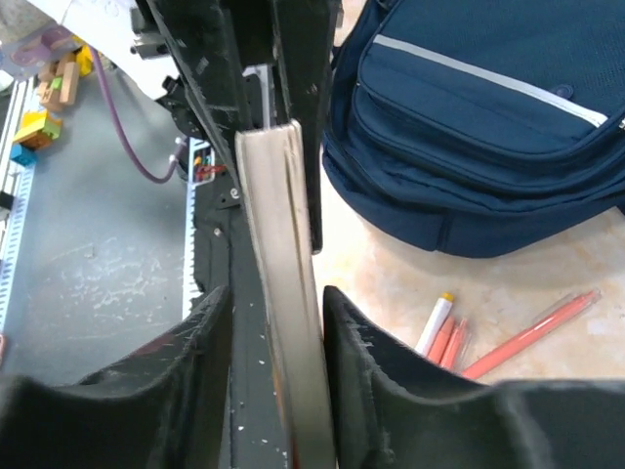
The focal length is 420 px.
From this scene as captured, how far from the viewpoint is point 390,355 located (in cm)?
8.9

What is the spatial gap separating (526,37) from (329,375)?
1.169 ft

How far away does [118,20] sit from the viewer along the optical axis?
377mm

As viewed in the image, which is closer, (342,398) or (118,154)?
(342,398)

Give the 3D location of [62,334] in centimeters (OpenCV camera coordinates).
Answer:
(-35.0, 14.1, 56.9)

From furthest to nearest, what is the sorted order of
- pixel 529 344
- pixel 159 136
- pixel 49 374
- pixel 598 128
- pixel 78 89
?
pixel 78 89, pixel 159 136, pixel 49 374, pixel 529 344, pixel 598 128

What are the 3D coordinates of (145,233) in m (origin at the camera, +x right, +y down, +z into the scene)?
(-0.231, -0.002, 0.573)

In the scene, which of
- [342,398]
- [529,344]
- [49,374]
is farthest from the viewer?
[49,374]

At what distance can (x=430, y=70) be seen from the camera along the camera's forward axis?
0.388m

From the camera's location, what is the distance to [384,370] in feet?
0.258

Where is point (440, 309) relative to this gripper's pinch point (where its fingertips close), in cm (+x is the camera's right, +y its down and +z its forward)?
(13.0, 4.8, 24.8)

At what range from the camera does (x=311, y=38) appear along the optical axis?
117 millimetres

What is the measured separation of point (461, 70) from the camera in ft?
1.223

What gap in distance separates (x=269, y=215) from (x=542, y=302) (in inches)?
13.92

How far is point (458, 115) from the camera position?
1.176 ft

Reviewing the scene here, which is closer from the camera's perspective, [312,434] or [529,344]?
[312,434]

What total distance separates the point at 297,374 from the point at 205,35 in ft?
0.298

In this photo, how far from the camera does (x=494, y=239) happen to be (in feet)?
1.205

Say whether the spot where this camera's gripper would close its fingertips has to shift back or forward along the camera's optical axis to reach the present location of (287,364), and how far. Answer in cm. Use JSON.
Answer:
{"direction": "back", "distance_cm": 4.4}

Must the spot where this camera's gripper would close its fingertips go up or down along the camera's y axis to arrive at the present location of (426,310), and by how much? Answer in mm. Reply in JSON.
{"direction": "down", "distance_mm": 51}

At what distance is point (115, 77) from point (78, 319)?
43.1 centimetres

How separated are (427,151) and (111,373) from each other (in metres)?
0.345

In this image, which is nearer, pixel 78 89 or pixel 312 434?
pixel 312 434

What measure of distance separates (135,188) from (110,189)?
0.051 m

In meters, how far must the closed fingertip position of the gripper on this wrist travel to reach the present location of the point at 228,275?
0.359

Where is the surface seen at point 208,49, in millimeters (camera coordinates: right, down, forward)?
(-28, -50, 112)

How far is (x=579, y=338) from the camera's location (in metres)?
0.357
